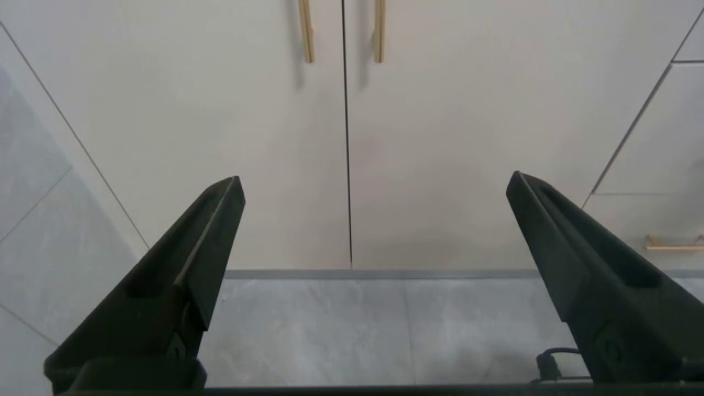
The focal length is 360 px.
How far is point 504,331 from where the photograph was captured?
2.329 ft

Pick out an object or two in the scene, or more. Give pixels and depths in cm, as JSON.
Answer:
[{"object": "cabinet doors", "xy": [462, 120], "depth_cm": 46.6}]

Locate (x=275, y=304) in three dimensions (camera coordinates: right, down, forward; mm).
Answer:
(-160, 213, 750)

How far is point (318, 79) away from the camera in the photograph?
1.393 ft

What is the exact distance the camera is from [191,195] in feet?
1.806

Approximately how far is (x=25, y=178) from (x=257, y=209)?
29.7cm

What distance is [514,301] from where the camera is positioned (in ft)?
2.452

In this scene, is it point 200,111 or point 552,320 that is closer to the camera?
point 200,111

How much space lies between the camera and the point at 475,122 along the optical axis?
0.469 metres

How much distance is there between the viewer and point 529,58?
410 mm

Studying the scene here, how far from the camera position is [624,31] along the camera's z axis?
0.390 metres

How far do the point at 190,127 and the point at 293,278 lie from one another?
42.5 cm

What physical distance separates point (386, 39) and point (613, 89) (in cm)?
29.4

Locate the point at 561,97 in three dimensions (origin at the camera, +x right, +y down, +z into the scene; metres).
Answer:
(0.265, -0.133, 0.445)

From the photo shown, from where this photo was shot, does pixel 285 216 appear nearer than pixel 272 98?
No

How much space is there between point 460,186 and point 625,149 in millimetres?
234

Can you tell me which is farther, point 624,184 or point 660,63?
point 624,184

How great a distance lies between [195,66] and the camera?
1.350ft
